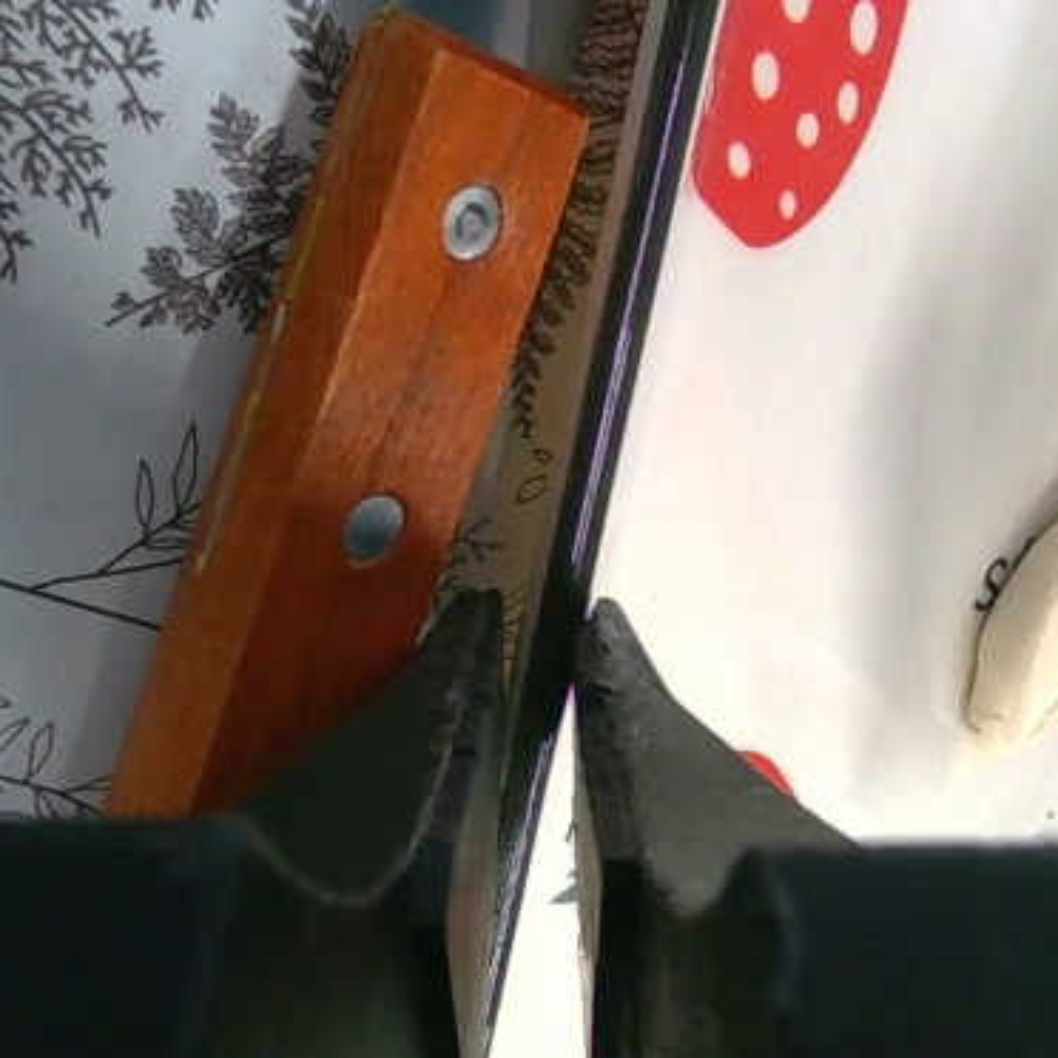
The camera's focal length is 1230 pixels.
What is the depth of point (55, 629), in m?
0.117
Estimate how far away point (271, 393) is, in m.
0.113
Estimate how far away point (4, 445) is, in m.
0.107
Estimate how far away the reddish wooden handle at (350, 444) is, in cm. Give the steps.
Physical span: about 2.5 cm
Edge pixels: (236, 406), (470, 485)
Span in the image = sqrt((470 - 236)^2 + (485 - 406)^2) = 247 px
Distance from the camera = focal length * physical span / span in the image = 1230 * 2.5 / 247 = 12.4 cm
